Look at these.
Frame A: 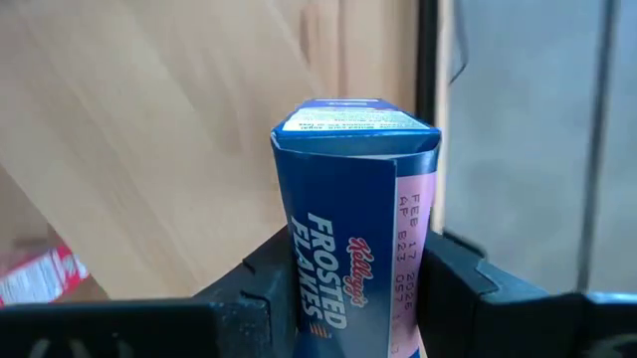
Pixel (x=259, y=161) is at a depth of 0.223 m.
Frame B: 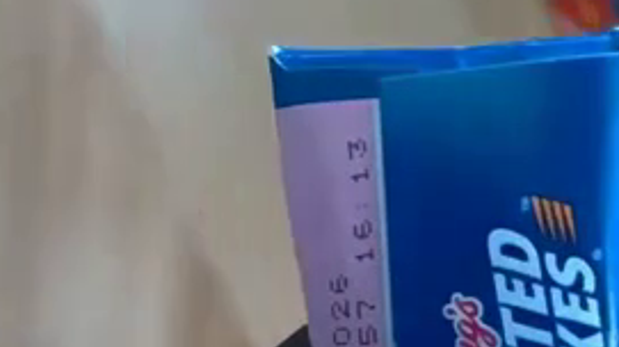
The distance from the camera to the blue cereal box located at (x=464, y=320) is 0.078 m.
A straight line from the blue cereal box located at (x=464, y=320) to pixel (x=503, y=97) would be 0.024 m long.
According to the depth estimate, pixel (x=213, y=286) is 0.392 m from the camera.
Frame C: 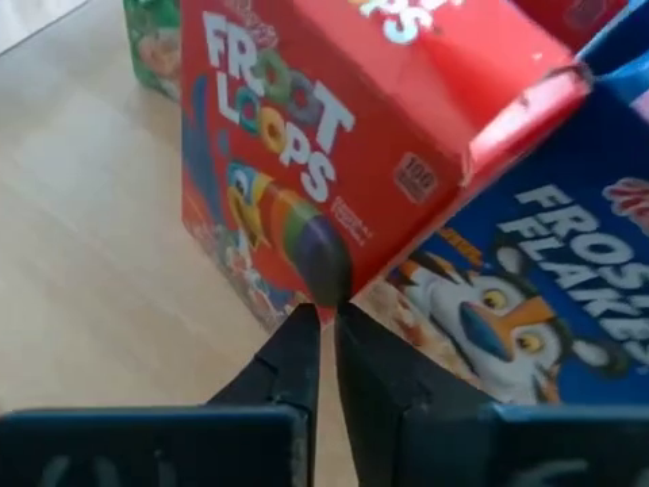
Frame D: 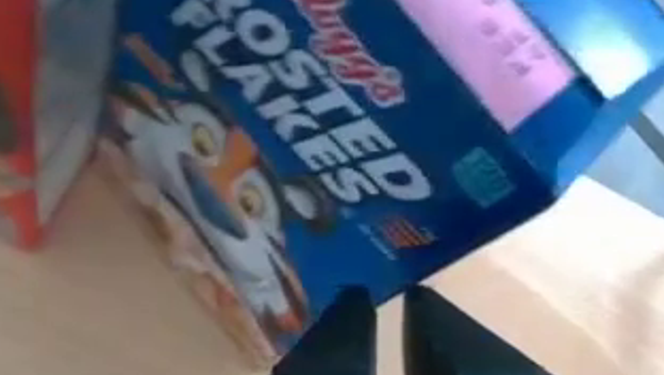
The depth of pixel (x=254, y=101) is 0.106 m.
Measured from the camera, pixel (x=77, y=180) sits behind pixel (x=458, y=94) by 0.095 m.
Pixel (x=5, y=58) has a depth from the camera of 0.099 m.
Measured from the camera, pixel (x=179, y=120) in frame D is 0.126 m away.
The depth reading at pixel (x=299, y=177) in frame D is 0.109 m.
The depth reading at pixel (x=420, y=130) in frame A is 0.069 m.
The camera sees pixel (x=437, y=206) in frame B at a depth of 0.078 m.
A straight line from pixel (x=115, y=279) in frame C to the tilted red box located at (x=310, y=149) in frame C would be 0.110 m long.
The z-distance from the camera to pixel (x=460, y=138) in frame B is 0.078 m.
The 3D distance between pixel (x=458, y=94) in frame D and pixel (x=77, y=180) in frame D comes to 0.124 m.
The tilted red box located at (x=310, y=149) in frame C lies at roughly 0.091 m from the camera.
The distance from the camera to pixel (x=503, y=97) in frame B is 0.077 m.
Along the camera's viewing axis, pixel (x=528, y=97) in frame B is 0.077 m out.
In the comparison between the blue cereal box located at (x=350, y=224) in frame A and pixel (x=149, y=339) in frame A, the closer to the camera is pixel (x=149, y=339) in frame A.
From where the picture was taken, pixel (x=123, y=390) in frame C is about 0.147 m away.
